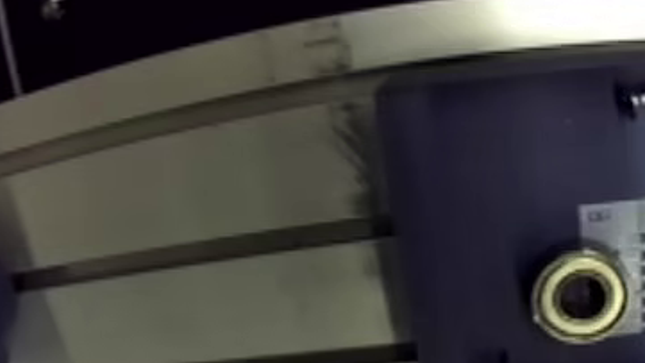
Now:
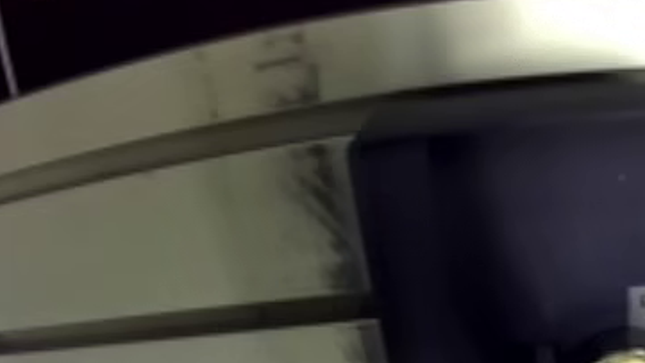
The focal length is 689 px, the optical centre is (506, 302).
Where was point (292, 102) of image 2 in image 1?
[329, 71]
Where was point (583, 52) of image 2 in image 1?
[540, 33]
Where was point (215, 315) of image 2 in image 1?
[260, 240]
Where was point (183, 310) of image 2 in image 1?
[235, 234]
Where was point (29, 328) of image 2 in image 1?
[99, 257]
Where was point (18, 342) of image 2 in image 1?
[86, 273]
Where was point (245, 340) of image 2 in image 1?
[284, 258]
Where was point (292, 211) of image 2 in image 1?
[327, 153]
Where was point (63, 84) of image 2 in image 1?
[149, 57]
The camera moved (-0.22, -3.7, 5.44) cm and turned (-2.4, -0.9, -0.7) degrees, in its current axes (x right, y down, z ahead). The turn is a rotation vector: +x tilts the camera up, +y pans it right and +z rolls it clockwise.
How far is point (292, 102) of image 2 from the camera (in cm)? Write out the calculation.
In image 1: (329, 71)
Lens distortion: too large to triangulate
Depth ≈ 15.1 cm
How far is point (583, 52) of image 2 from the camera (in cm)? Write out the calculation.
In image 1: (540, 33)
Lens distortion: too large to triangulate
Depth ≈ 14.7 cm
